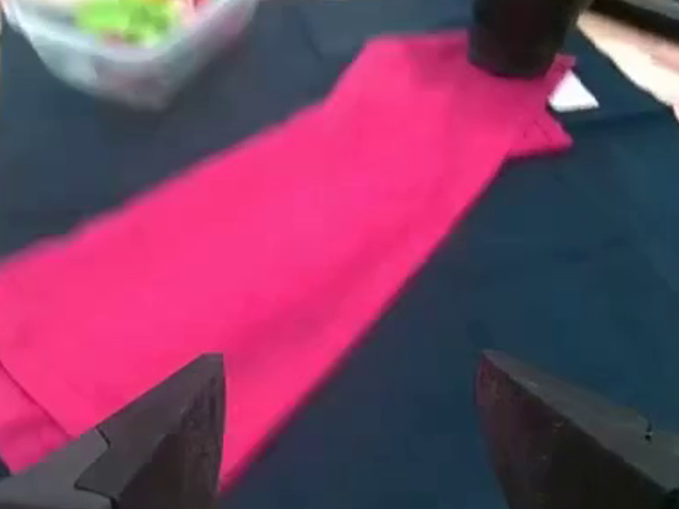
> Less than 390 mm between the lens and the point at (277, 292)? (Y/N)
Y
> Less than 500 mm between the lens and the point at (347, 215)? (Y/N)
Y
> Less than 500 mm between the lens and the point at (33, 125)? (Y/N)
Y
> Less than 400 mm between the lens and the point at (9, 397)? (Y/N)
Y
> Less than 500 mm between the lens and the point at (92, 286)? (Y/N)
Y
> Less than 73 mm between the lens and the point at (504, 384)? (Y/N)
N
